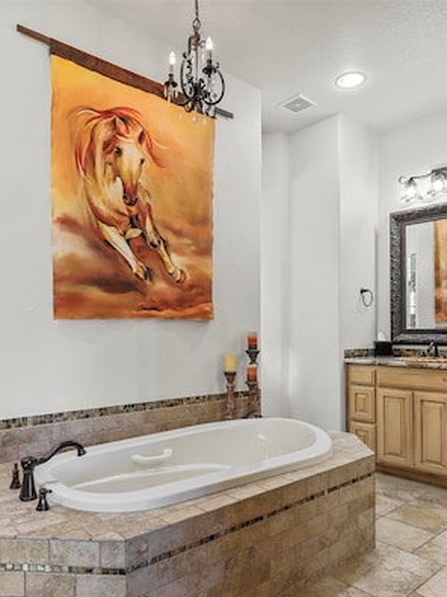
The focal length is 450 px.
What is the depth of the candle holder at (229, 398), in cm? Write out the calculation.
Endpoints: (230, 371), (230, 419)
True size ≈ 30.7 cm
Size in pixels = 419 - 371 = 48 px
Distance from the camera = focal length × true size / size in pixels = 450 × 30.7 / 48 = 287.8 cm
